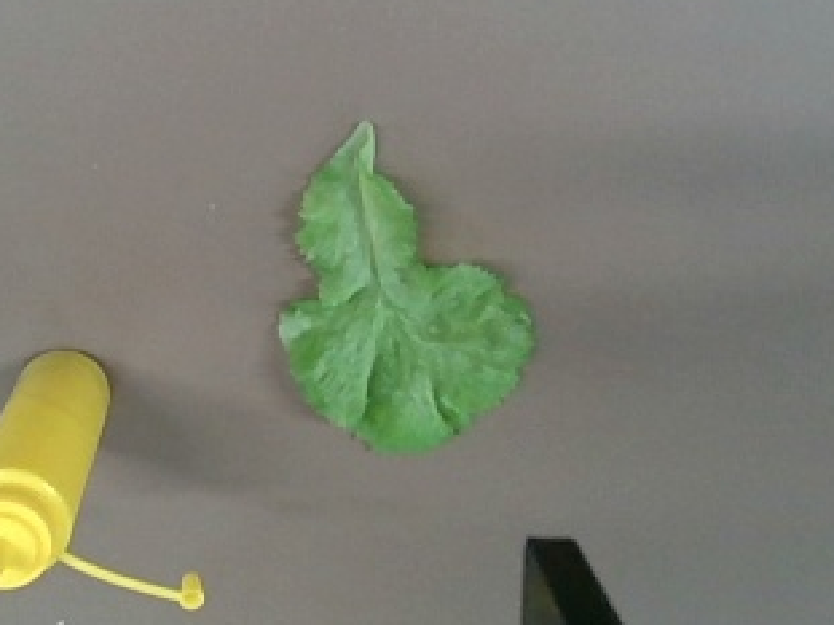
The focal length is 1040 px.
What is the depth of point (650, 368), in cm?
54.5
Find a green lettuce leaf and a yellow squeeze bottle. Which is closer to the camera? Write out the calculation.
Green lettuce leaf: at (406, 347), depth: about 52.5 cm
Yellow squeeze bottle: at (17, 500), depth: about 38.2 cm
Compare the depths: 38.2 < 52.5
Closer to the camera: yellow squeeze bottle
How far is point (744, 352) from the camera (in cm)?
54.4
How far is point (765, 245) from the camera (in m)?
0.531
